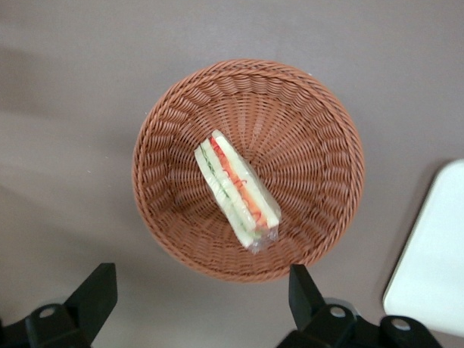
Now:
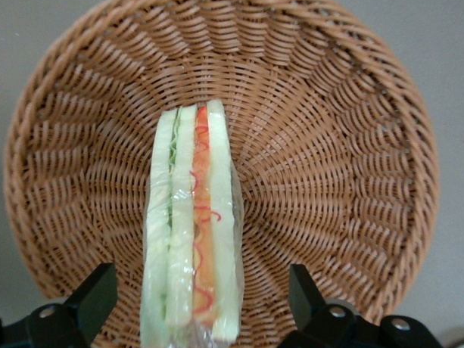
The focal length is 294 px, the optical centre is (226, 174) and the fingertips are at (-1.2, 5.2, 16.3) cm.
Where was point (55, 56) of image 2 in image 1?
[149, 120]
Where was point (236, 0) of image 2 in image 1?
[232, 75]
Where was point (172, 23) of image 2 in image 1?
[200, 90]
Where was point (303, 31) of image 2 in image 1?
[269, 79]
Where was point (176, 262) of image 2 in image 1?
[238, 207]
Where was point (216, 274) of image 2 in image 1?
[256, 203]
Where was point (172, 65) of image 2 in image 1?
[202, 109]
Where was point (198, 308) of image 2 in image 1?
[257, 219]
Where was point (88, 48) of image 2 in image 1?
[163, 114]
